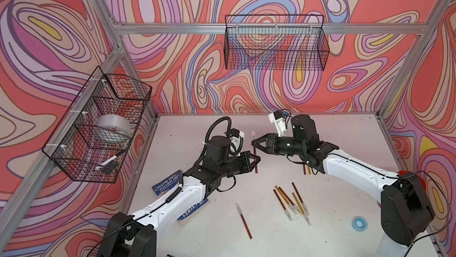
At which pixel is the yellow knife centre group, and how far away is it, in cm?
(276, 187), 96.6 cm
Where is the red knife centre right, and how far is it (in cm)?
(305, 208), 90.6 cm
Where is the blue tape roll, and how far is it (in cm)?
(358, 222), 87.0 cm
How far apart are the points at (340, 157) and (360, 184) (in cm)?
8.1
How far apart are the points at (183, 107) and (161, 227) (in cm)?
85.4
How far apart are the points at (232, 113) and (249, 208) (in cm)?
54.6
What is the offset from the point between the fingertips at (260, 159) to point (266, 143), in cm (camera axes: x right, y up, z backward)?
2.1, 5.9, 5.6
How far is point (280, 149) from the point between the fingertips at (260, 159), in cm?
10.6
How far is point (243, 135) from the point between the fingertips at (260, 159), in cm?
10.8
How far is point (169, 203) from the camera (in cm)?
50.1
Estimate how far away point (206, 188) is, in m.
0.599
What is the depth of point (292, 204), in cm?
91.7
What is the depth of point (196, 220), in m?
0.883
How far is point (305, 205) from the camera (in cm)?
91.2
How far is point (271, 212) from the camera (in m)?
0.902
